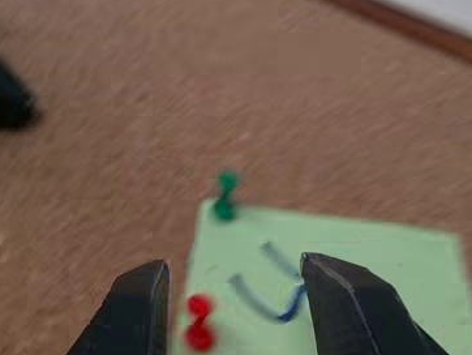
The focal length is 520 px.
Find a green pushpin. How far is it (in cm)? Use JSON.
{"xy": [224, 206], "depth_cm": 14.9}
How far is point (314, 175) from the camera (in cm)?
16.3
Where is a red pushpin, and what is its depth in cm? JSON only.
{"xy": [198, 334], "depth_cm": 12.6}
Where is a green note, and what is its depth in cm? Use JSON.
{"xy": [419, 260], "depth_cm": 14.3}
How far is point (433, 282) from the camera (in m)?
0.139
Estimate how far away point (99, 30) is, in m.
0.216
